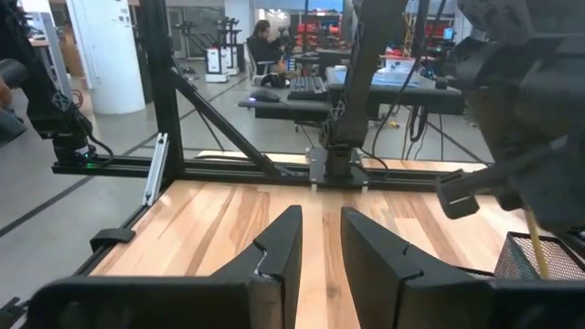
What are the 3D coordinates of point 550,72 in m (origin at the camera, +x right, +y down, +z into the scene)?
(0.165, -0.060, 0.188)

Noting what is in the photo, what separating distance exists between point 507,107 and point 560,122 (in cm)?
4.6

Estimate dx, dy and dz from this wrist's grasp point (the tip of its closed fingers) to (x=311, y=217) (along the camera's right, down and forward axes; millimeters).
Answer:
(22, 74, 431)

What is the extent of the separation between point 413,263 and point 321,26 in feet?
13.913

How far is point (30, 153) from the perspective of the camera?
2809 mm

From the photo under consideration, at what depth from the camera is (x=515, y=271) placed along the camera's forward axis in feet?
1.071

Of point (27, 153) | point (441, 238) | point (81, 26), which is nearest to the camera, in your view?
point (441, 238)

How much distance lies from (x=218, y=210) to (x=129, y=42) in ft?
12.802

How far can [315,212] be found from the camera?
1.825ft

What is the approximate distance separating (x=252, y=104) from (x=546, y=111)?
975 millimetres

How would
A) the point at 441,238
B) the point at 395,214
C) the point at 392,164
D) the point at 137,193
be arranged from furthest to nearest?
1. the point at 392,164
2. the point at 137,193
3. the point at 395,214
4. the point at 441,238

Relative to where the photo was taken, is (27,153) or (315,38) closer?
(27,153)

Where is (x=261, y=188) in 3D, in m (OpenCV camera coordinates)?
(-0.067, 0.048, 0.633)

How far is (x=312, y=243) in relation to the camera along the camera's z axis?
18.57 inches

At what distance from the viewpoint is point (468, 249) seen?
1.539 ft

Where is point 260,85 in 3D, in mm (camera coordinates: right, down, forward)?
(-146, -363, 1337)

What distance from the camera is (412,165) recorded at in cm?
75.3

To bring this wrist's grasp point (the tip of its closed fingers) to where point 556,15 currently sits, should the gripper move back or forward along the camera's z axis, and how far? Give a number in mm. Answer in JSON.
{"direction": "forward", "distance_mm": 89}

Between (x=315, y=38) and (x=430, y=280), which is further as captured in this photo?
(x=315, y=38)

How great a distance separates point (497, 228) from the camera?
0.524 metres

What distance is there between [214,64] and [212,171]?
13.426ft

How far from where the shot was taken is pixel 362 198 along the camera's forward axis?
0.608 metres

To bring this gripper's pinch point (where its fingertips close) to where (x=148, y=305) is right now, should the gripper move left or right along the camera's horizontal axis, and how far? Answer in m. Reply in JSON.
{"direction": "left", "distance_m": 0.028}

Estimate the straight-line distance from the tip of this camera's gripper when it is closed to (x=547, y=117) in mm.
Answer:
179

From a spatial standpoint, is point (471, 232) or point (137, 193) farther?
point (137, 193)

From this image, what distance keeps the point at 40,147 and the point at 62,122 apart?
3.106 metres

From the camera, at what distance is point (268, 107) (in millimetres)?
1086
